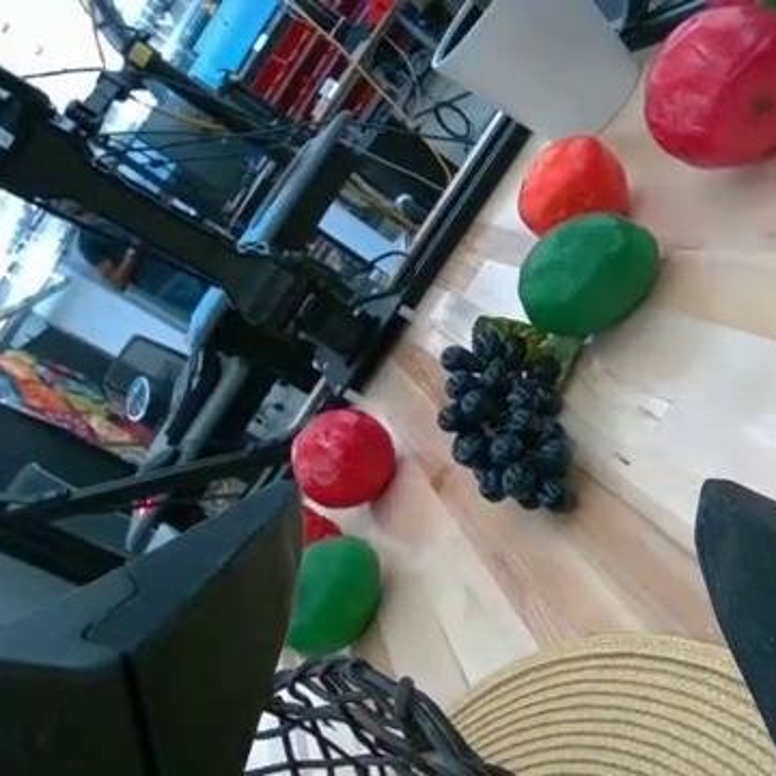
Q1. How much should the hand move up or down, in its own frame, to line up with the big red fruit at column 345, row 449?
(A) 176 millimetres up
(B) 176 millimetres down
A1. (B)

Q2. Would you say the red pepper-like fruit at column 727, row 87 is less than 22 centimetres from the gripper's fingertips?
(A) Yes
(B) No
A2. (B)

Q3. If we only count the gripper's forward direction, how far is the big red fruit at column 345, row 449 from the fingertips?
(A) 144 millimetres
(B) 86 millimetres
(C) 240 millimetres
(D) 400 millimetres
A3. (D)

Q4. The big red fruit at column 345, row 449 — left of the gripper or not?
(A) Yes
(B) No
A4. (A)

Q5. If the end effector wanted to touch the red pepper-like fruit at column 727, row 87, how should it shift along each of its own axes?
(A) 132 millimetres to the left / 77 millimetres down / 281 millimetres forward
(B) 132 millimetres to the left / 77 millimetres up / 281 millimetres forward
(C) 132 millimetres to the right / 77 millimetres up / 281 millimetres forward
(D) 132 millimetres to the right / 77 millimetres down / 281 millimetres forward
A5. (C)

